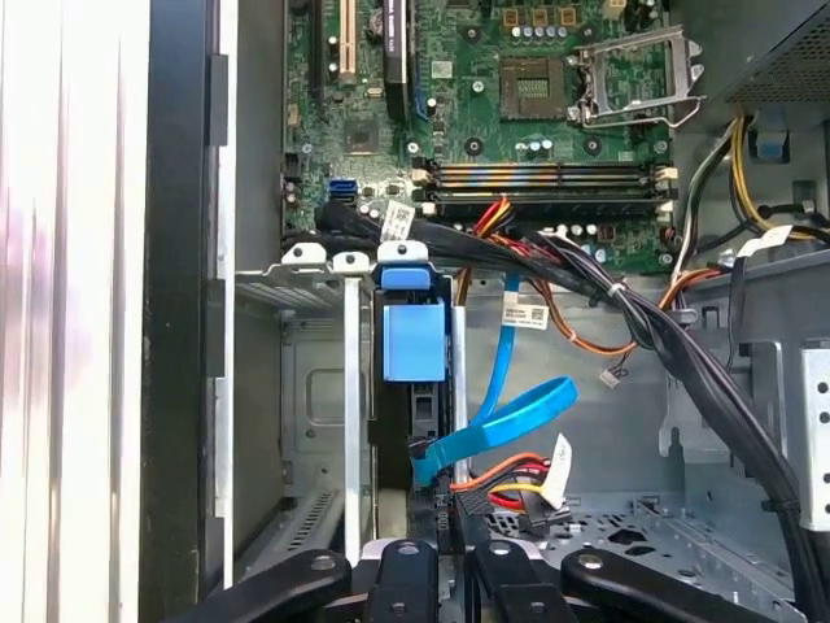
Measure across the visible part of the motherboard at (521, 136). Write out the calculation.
True size ≈ 24.4 cm
Opposite edges: (285, 136), (669, 136)
Apparent size = 669 - 285 = 384 px
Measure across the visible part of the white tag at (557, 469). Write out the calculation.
True size ≈ 2.6 cm
Opposite edges: (551, 506), (564, 435)
Apparent size = √((564 - 551)² + (506 - 435)²) = 72 px
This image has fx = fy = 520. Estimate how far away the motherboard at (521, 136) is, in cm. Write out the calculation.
Distance = focal length × true size / apparent size = 520 × 24.4 / 384 = 33.0 cm
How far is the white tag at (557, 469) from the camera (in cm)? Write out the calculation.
Distance = focal length × true size / apparent size = 520 × 2.6 / 72 = 18.8 cm
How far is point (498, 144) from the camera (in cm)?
32.6
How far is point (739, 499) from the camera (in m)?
0.267
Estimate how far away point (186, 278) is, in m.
0.161
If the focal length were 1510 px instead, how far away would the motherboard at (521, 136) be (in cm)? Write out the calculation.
Distance = focal length × true size / apparent size = 1510 × 24.4 / 384 = 95.9 cm
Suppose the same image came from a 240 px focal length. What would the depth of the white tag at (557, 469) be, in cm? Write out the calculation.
Distance = focal length × true size / apparent size = 240 × 2.6 / 72 = 8.7 cm
